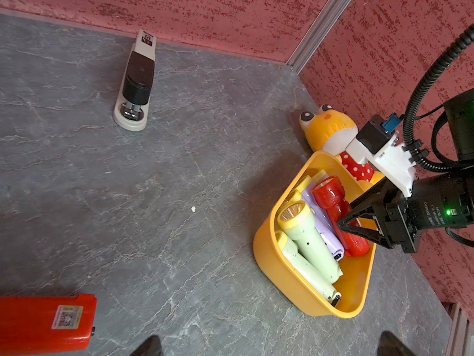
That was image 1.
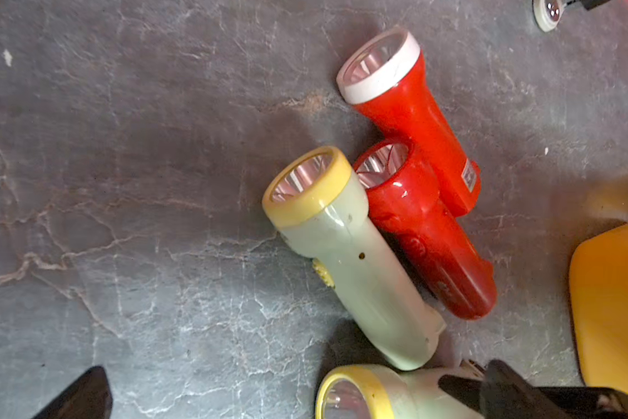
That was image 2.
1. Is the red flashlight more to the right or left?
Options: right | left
right
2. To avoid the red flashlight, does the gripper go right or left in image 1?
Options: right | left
left
